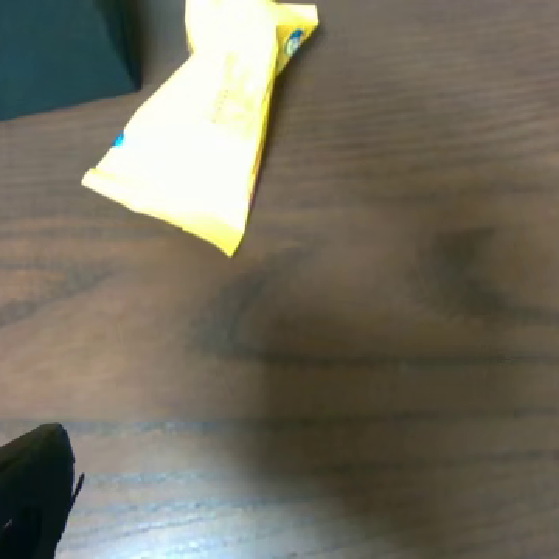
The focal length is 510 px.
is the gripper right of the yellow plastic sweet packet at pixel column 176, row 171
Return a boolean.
true

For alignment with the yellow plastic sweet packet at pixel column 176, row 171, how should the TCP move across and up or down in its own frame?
left 55 mm, up 26 mm

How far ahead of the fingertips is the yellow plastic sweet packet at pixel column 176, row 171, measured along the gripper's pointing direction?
130 mm

